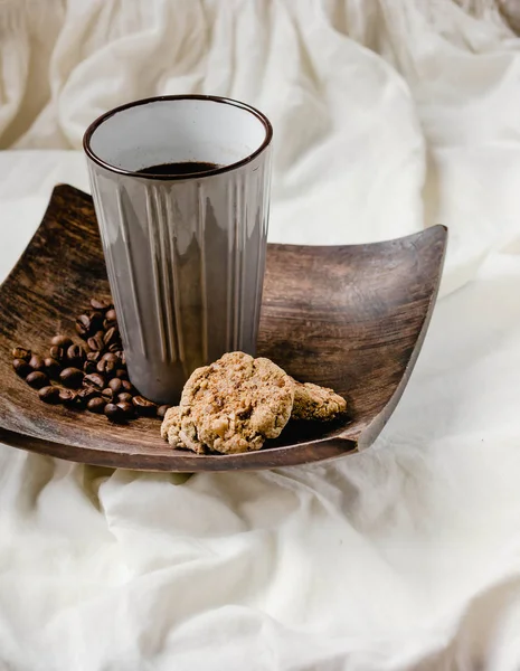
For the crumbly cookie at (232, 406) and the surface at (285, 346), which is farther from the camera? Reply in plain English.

Measured from the camera, the farther of the crumbly cookie at (232, 406) and the surface at (285, 346) is the surface at (285, 346).

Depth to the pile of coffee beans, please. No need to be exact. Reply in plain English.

The distance from the camera to the pile of coffee beans comes out to 661 millimeters.

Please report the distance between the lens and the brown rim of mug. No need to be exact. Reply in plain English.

The photo places the brown rim of mug at a depth of 578 millimeters.

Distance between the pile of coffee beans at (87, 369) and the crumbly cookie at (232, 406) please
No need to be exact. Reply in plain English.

The segment joining the pile of coffee beans at (87, 369) and the crumbly cookie at (232, 406) has a length of 97 millimeters.

